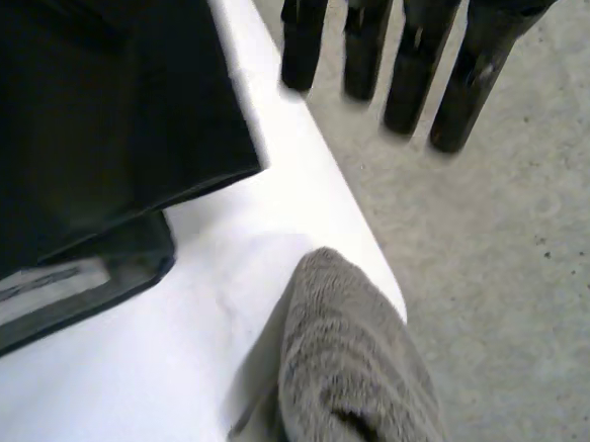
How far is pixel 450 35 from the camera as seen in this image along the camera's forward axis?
0.49 meters

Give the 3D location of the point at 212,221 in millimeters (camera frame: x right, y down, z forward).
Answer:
(-55, 0, 264)

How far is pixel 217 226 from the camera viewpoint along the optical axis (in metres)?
0.27

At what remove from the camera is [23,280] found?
149 millimetres

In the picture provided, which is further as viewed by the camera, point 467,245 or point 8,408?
point 467,245

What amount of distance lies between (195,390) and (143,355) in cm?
3.6

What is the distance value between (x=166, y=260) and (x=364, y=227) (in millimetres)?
416

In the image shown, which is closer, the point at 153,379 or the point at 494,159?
the point at 153,379

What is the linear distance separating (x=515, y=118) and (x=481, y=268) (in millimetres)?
216

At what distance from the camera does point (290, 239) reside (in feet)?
1.16

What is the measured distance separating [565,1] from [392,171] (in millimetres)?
277

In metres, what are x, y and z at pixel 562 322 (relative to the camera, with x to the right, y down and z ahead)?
(0.387, 0.147, 0.576)

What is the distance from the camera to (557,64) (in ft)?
1.55

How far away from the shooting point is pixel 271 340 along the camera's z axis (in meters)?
0.27

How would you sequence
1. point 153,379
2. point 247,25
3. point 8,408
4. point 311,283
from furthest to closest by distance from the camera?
1. point 247,25
2. point 311,283
3. point 153,379
4. point 8,408

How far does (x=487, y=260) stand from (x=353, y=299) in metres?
0.39

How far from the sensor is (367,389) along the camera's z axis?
176mm

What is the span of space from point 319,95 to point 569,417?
62.8cm

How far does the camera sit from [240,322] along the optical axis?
24.9 cm

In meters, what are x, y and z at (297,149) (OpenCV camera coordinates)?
(0.002, -0.083, 0.462)

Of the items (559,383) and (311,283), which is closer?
(311,283)

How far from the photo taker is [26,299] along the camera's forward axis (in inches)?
5.83

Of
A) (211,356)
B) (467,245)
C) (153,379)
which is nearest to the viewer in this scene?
(153,379)
